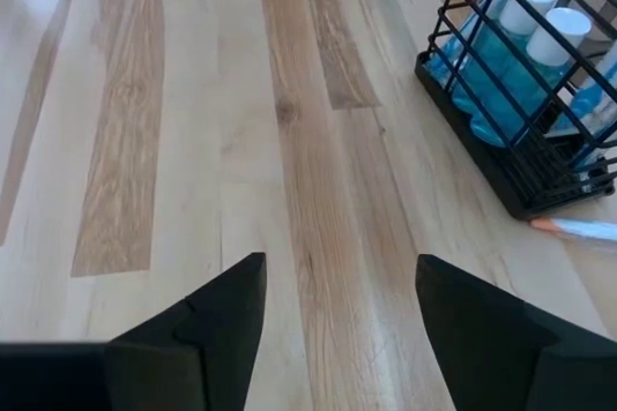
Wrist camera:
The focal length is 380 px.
L/R offset from the jaws to the caddy at pixel (528,178): 0.13 m right.
the caddy at pixel (528,178) along-axis offset from the jaw tips: 0.14 m.
